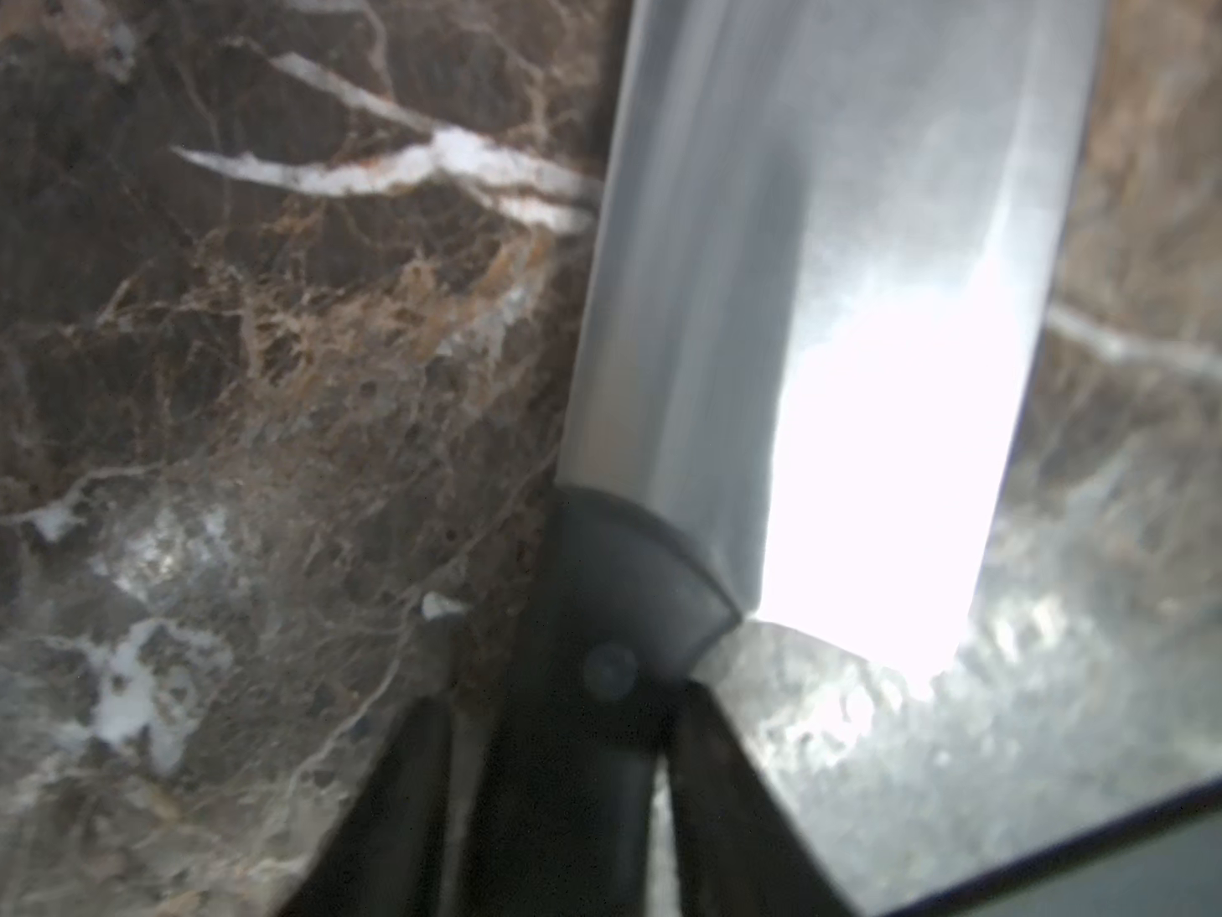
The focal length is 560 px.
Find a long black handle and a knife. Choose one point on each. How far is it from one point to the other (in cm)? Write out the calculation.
Long black handle: pixel (627, 611), depth ≈ 8.5 cm
Knife: pixel (862, 55), depth ≈ 8.1 cm
Offset across the image ≈ 8.3 cm
Depth offset = 8.5 − 8.1 = 0.4 cm
Total distance = √(offset across the image² + depth offset²) = √(8.3² + 0.4²) = 8.3 cm
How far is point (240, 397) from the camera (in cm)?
10.2
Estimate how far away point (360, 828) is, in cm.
6.7
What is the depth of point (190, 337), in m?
0.102
